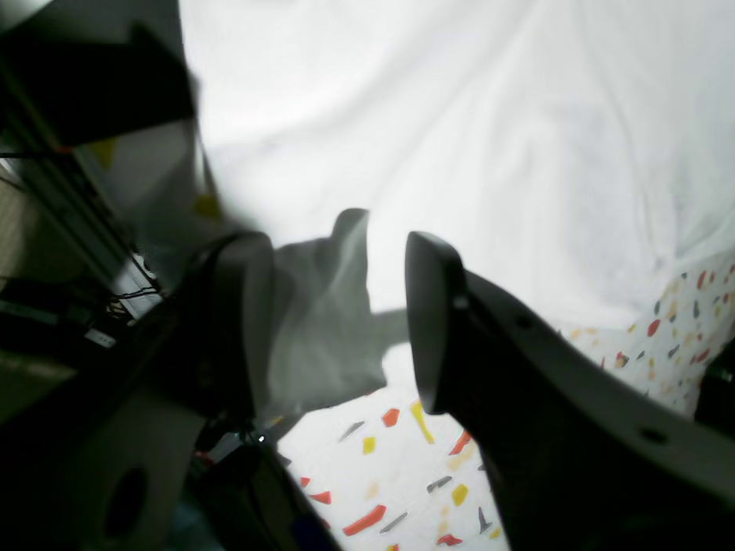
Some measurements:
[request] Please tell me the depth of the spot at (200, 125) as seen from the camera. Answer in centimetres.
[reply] 11.0 centimetres.
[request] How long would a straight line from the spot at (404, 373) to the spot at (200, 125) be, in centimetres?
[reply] 12.3 centimetres.
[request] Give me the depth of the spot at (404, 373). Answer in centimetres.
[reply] 18.1 centimetres.
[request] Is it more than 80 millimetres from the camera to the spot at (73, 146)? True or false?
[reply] True.
